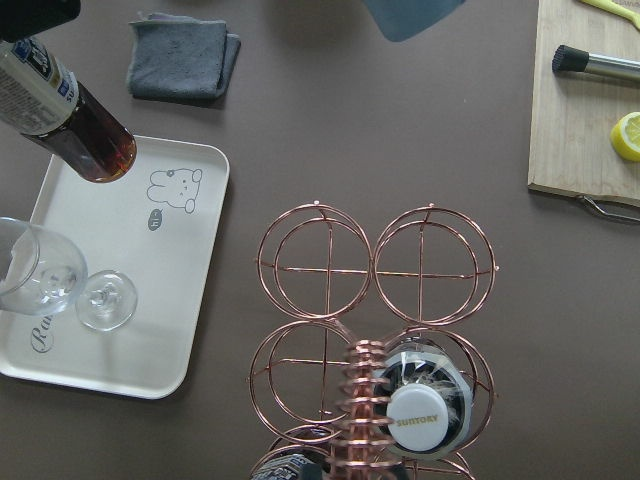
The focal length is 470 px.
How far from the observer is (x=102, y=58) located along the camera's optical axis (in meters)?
0.630

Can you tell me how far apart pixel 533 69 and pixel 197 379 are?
1.930 feet

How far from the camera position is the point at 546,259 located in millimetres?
559

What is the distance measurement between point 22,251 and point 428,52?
0.542 metres

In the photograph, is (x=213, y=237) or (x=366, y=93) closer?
(x=213, y=237)

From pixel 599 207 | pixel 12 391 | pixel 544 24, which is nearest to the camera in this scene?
pixel 12 391

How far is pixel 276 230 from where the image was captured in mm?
565

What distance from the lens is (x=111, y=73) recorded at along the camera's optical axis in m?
0.623

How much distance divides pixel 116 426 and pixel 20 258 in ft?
0.772

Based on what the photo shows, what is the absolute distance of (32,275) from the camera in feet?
1.150

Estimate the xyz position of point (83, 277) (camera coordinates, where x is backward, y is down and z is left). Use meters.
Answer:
(-0.416, 0.031, 0.212)

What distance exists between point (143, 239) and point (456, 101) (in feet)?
1.437

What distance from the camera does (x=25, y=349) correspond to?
0.519 meters

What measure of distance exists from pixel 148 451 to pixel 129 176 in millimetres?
321

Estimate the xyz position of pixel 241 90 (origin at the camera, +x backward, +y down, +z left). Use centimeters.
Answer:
(-61.9, -20.3, 10.5)

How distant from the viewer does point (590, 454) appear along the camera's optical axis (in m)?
0.498

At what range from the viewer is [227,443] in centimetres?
49.7

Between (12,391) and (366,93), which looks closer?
(12,391)

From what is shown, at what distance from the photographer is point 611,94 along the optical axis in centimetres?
60.8

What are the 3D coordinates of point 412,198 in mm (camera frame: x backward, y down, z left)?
(-579, -55, -114)

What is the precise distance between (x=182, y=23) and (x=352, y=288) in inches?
16.87

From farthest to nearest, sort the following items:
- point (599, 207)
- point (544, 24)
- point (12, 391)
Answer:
point (544, 24) > point (599, 207) > point (12, 391)

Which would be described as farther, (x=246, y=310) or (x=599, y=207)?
(x=599, y=207)
